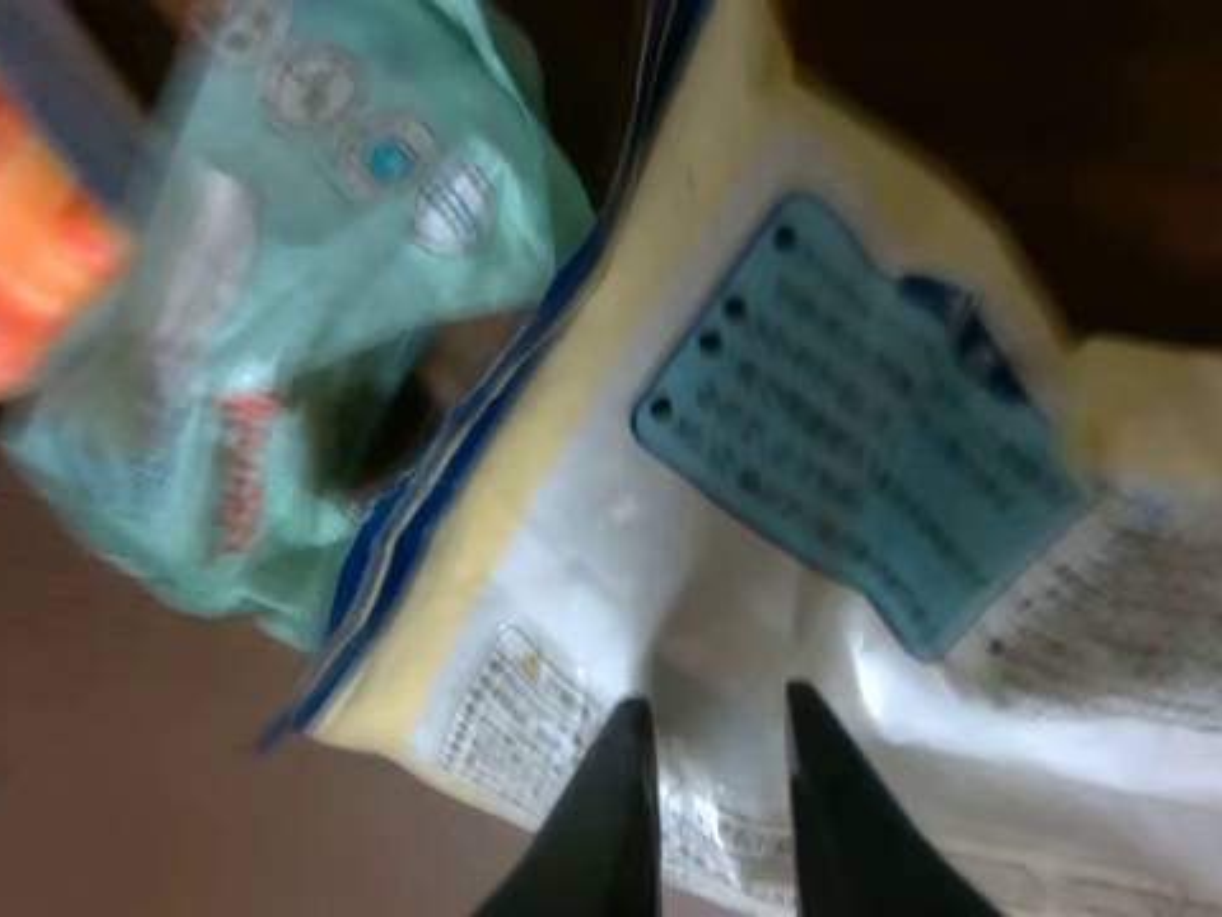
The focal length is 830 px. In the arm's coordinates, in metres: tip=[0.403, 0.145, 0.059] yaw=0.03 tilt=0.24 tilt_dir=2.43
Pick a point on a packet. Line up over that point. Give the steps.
Packet: at (1121, 569)
Going straight down, the gripper lands at: (755, 546)
Gap right in the image ≈ 0.058 m
Gap up in the image ≈ 0.008 m (measured parallel to the ground, though from here the point appears below the landing spot)
Image right, in the arm's axes = (cos(yaw), sin(yaw)) = (cos(0.03), sin(0.03)) = (1.000, 0.030)
Image up, in the arm's axes = (-sin(yaw), cos(yaw)) = (-0.030, 1.000)
Move = gap right · image right + gap up · image up = 0.058 · (1.000, 0.030) + 0.008 · (-0.030, 1.000) = (0.058, 0.010) m
Target = tip + move = (0.403, 0.145) + (0.058, 0.010) = (0.461, 0.155) m
Distance to move = √(0.058² + 0.010²) = 0.059 m
Lined up already (within 0.02 m)? 0.059 ≥ 0.02, so no
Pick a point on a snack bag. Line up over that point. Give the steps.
Snack bag: at (370, 202)
Going straight down, the gripper lands at: (755, 546)
Gap right in the image ≈ -0.048 m
Gap up in the image ≈ 0.061 m
Image right, in the arm's axes = (cos(yaw), sin(yaw)) = (cos(0.03), sin(0.03)) = (1.000, 0.030)
Image up, in the arm's axes = (-sin(yaw), cos(yaw)) = (-0.030, 1.000)
Move = gap right · image right + gap up · image up = -0.048 · (1.000, 0.030) + 0.061 · (-0.030, 1.000) = (-0.050, 0.060) m
Target = tip + move = (0.403, 0.145) + (-0.050, 0.060) = (0.353, 0.205) m
Distance to move = √((-0.050)² + 0.060²) = 0.078 m
Lined up already (within 0.02 m)? 0.078 ≥ 0.02, so no
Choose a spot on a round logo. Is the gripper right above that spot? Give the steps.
Round logo: at (311, 85)
Going straight down, the gripper lands at: (755, 546)
Gap right in the image ≈ -0.057 m
Gap up in the image ≈ 0.077 m
Image right, in the arm's axes = (cos(yaw), sin(yaw)) = (cos(0.03), sin(0.03)) = (1.000, 0.030)
Image up, in the arm's axes = (-sin(yaw), cos(yaw)) = (-0.030, 1.000)
Move = gap right · image right + gap up · image up = -0.057 · (1.000, 0.030) + 0.077 · (-0.030, 1.000) = (-0.059, 0.075) m
Target = tip + move = (0.403, 0.145) + (-0.059, 0.075) = (0.344, 0.220) m
Distance to move = √((-0.059)² + 0.075²) = 0.095 m
Lined up (within 0.02 m)? 0.095 ≥ 0.02, so no
